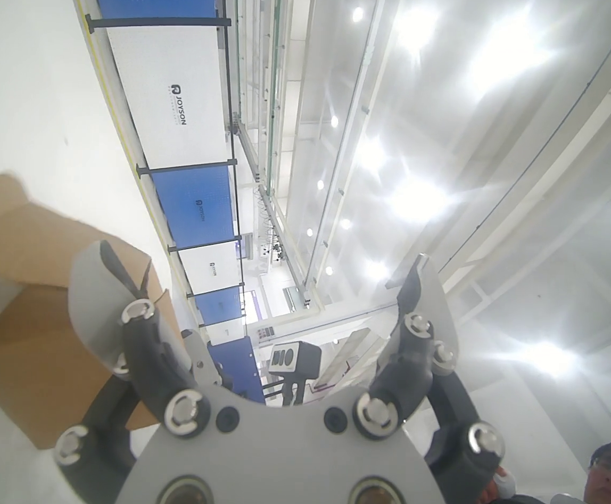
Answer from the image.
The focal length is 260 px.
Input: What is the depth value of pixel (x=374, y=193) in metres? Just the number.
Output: 5.35
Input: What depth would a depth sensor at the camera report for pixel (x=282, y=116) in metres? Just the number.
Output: 5.73
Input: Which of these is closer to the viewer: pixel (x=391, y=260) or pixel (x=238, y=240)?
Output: pixel (x=238, y=240)
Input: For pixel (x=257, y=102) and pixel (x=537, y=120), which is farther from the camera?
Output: pixel (x=257, y=102)
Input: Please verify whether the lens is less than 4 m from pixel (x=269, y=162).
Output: No.
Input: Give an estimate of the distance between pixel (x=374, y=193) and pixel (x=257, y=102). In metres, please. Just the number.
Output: 3.54
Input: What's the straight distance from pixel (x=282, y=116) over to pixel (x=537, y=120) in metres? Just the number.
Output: 4.65
